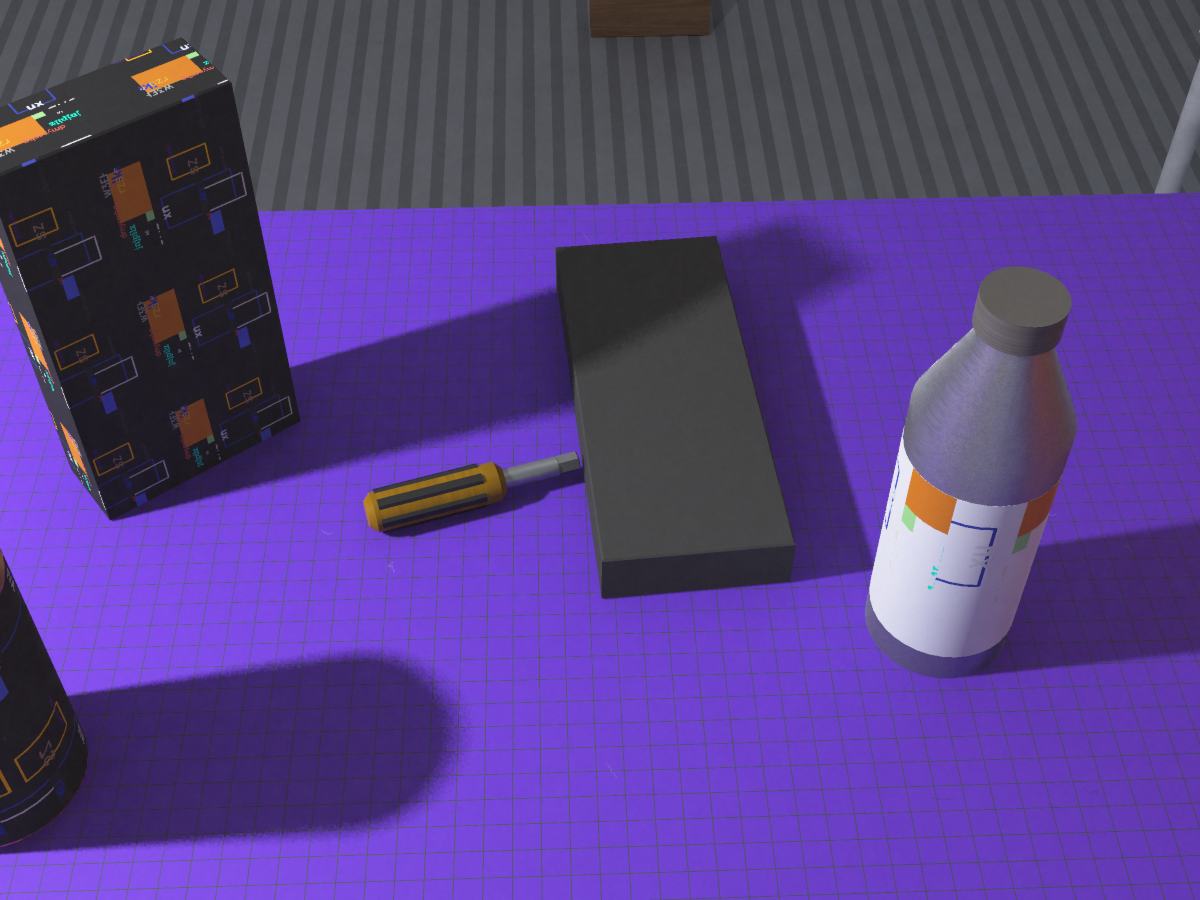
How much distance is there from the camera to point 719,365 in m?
0.702

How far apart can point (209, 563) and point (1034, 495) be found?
13.47 inches

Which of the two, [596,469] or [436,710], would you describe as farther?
[596,469]

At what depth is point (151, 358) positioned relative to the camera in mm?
632

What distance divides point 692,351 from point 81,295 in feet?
0.885

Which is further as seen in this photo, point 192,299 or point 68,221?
point 192,299

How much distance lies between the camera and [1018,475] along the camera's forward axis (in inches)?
20.77

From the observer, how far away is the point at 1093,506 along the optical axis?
26.77 inches

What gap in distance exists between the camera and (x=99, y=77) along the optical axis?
22.71 inches

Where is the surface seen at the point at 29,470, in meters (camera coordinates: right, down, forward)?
(-0.257, 0.009, 0.692)

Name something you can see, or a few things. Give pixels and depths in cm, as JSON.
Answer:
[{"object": "bottle", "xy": [974, 482], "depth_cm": 53.3}]

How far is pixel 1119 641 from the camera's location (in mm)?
631

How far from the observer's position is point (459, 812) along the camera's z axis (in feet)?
1.893

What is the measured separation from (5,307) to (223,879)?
347mm

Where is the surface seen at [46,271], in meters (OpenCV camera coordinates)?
(-0.207, -0.067, 0.573)

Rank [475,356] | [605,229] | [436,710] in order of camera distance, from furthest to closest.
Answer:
[605,229] > [475,356] > [436,710]

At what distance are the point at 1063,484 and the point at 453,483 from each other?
10.73 inches

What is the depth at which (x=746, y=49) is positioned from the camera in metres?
2.508
